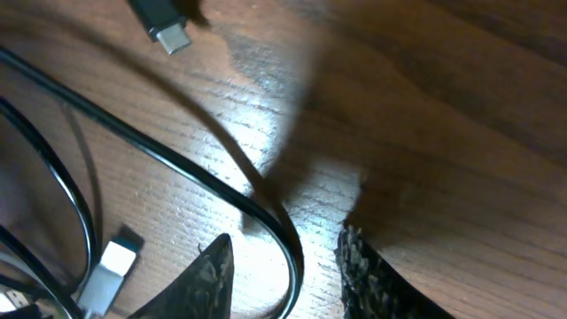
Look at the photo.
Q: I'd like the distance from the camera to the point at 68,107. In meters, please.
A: around 0.099 meters
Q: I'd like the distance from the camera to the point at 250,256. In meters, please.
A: around 0.106 meters
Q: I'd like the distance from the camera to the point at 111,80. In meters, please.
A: around 0.091 meters
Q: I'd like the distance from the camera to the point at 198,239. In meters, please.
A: around 0.109 meters
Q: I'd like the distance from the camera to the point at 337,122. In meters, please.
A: around 0.079 meters
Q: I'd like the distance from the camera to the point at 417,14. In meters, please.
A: around 0.064 meters
